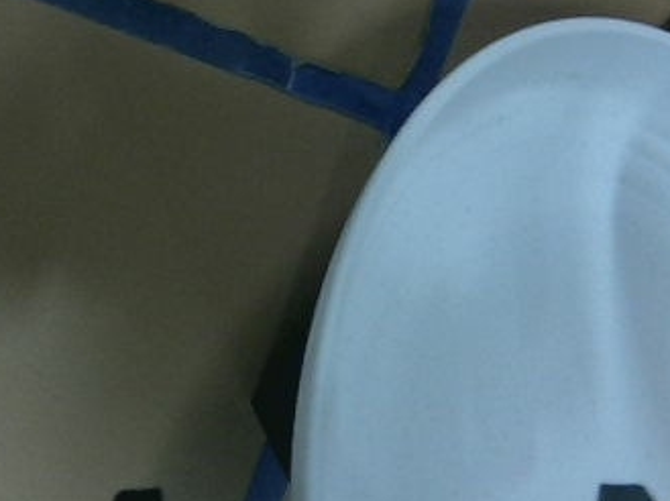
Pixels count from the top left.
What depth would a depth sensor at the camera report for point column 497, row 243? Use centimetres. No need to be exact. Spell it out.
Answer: Twenty centimetres
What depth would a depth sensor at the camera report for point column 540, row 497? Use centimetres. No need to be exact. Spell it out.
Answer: Twenty-one centimetres
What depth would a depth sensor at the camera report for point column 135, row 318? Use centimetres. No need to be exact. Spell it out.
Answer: Twenty-three centimetres
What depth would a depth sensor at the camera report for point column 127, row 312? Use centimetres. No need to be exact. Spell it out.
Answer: Twenty-three centimetres
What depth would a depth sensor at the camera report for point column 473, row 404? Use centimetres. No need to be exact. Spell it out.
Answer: Twenty centimetres
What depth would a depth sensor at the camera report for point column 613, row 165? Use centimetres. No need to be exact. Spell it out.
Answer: Twenty-two centimetres
